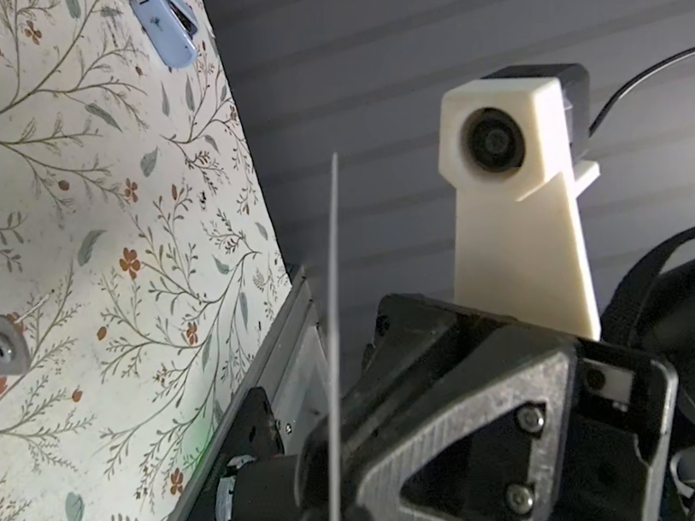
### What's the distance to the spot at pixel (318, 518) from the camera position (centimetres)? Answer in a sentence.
The range from the camera to the spot at pixel (318, 518) is 9.3 centimetres.

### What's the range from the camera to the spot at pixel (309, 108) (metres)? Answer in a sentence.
The range from the camera to the spot at pixel (309, 108) is 0.610 metres.

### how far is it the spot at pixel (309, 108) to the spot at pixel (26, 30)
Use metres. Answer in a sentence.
The spot at pixel (309, 108) and the spot at pixel (26, 30) sit about 0.342 metres from each other.

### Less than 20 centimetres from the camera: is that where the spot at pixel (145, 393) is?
No

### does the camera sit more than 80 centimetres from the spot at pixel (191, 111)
No

